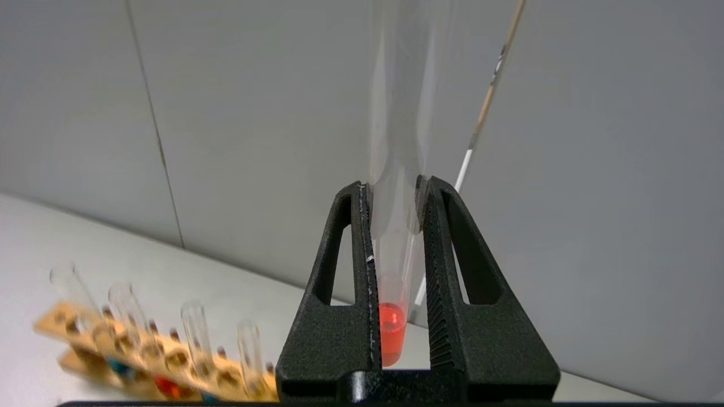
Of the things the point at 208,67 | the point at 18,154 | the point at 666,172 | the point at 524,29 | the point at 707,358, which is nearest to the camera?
the point at 524,29

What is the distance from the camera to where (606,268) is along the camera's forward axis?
408 mm

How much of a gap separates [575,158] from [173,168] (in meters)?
0.50

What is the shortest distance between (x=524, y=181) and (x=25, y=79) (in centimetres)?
65.5

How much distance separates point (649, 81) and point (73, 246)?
0.77 m

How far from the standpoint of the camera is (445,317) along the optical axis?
8.8 centimetres

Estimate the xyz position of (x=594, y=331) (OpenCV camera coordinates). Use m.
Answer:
(0.292, 0.157, 0.464)

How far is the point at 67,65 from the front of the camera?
46.6 centimetres

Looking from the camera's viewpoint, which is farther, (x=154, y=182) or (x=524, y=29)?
(x=154, y=182)

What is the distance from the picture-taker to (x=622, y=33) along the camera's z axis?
0.950 ft

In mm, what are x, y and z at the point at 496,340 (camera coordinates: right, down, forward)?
(29, 29, 81)

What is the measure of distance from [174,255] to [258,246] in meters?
0.15

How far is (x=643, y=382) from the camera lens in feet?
1.62

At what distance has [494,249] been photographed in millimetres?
435

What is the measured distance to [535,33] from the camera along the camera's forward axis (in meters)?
0.31

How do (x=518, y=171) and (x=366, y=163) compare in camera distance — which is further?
(x=366, y=163)

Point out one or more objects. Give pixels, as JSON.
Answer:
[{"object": "tube", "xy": [391, 327]}]

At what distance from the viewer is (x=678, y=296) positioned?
40.4 centimetres
